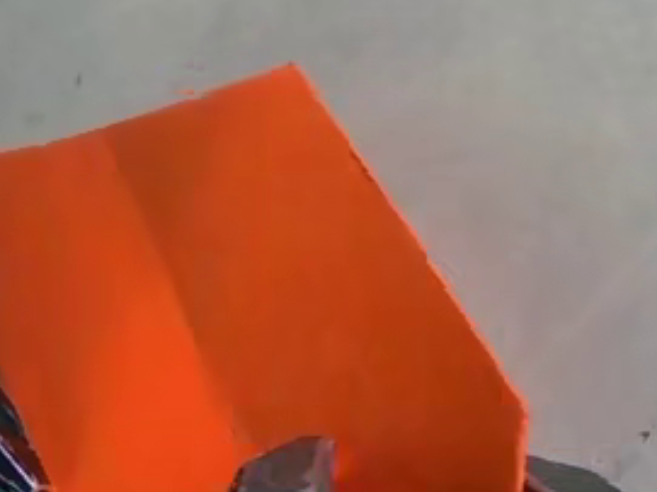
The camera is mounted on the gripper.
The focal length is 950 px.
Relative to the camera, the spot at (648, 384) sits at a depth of 11.0 cm.
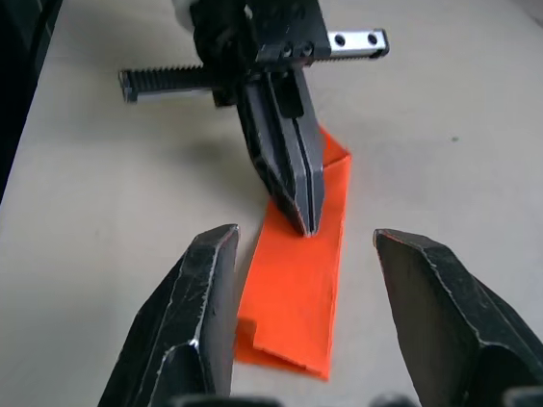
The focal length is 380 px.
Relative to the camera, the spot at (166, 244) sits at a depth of 16.8 cm.
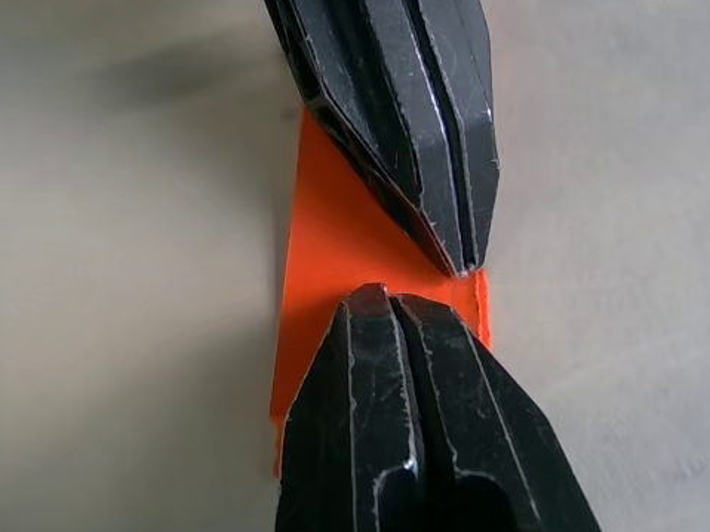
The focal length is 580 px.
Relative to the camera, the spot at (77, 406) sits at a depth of 10.4 cm.
